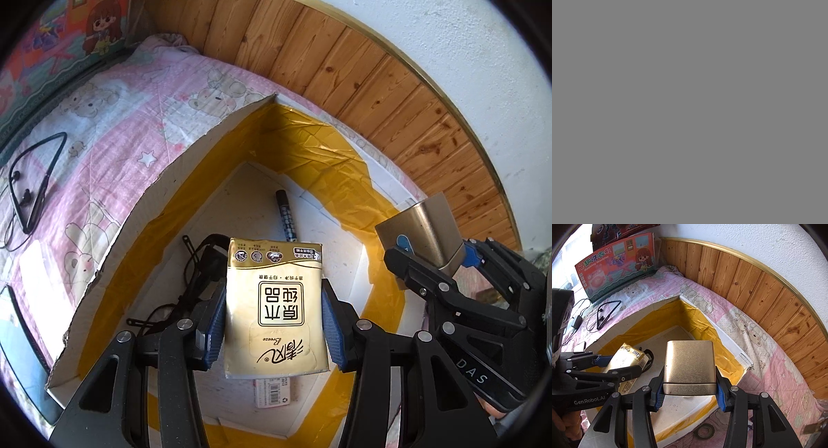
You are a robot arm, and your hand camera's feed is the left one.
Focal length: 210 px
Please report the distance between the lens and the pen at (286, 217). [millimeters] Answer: 260 millimeters, roughly.
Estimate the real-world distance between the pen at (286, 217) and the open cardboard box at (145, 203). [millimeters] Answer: Best guess: 178 millimeters.
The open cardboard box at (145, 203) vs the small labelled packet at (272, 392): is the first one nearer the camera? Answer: yep
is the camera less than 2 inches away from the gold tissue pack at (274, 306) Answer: nope
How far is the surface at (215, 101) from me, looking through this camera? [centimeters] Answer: It's roughly 31.4 centimeters from the lens.
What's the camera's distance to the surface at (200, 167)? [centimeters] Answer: Somewhere near 15.9 centimeters.
